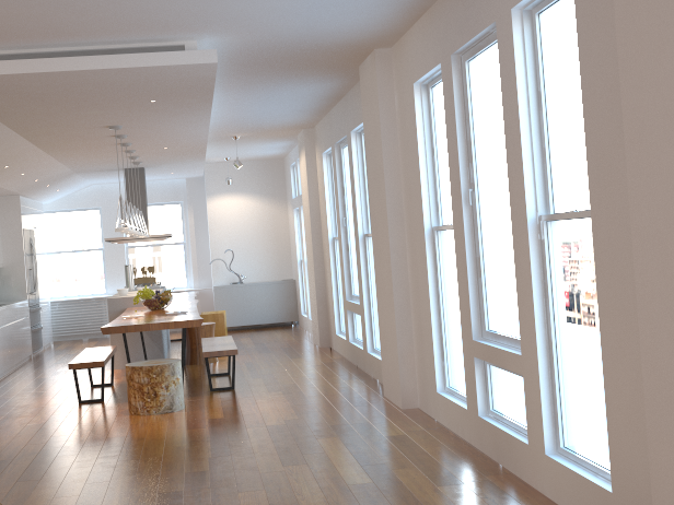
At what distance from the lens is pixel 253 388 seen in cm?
890

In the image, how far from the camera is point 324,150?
11.2 m

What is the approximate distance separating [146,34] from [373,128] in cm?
209

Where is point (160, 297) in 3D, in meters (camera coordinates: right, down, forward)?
(-1.86, 0.48, 10.16)

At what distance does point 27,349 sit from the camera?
12984mm

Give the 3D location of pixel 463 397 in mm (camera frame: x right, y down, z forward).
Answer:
(807, 927, 6259)

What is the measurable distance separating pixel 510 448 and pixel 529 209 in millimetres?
1355

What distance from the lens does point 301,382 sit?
911cm

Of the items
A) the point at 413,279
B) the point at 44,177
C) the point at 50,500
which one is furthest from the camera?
the point at 44,177

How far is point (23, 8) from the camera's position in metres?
5.27

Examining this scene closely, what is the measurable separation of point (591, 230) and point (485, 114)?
1476 mm

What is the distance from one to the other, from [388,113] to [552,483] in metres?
3.47

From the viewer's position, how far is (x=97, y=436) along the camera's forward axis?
7.04 m

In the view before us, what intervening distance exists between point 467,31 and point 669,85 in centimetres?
250

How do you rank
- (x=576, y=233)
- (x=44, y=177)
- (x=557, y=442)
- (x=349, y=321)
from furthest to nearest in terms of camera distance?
(x=44, y=177) → (x=349, y=321) → (x=557, y=442) → (x=576, y=233)

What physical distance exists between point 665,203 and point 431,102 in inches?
147

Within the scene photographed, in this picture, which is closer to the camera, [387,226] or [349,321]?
[387,226]

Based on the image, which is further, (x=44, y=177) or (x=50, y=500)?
(x=44, y=177)

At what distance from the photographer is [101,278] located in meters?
16.0

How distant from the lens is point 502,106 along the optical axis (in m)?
4.87

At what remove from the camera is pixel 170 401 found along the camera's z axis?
786 centimetres

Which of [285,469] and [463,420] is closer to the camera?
[285,469]

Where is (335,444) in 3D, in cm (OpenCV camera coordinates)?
(-1, 122, 621)
